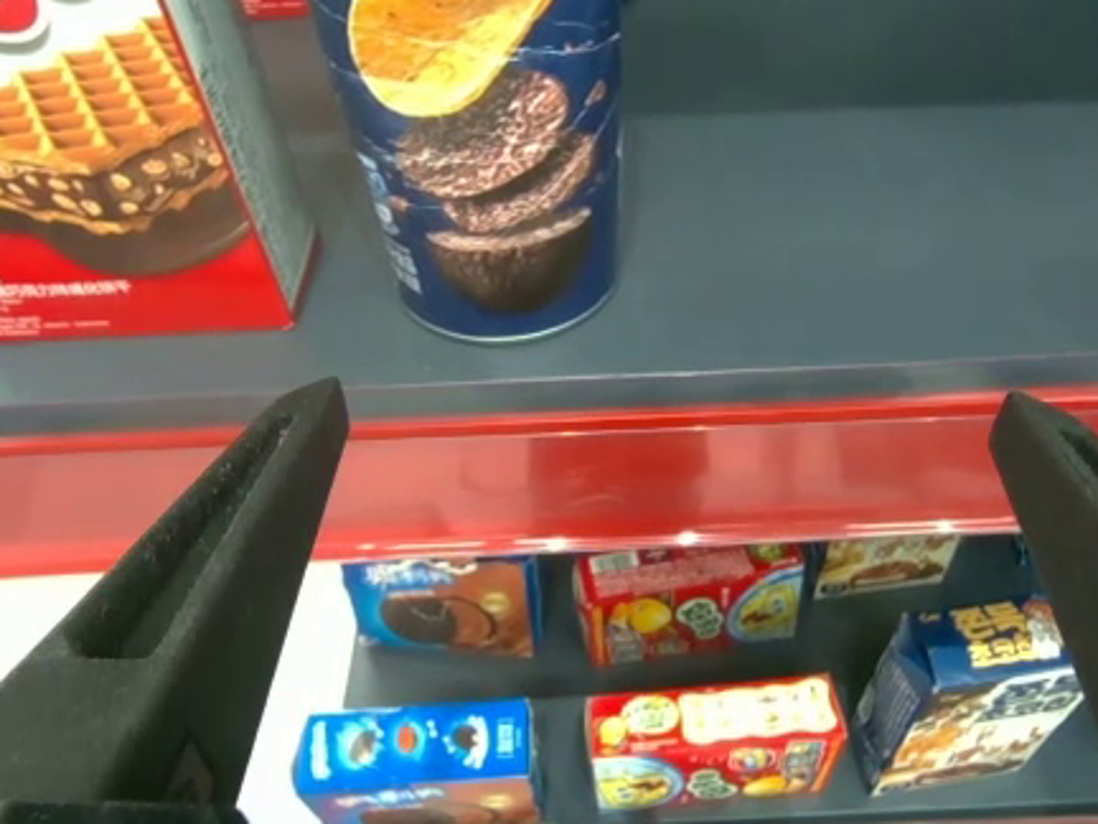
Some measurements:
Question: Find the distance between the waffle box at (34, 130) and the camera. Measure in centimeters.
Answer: ~18.9cm

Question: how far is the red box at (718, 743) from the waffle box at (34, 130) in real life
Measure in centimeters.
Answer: ~42.0cm

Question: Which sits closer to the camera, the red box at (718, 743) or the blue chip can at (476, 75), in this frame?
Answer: The blue chip can

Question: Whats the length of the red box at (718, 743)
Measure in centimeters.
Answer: ~14.5cm

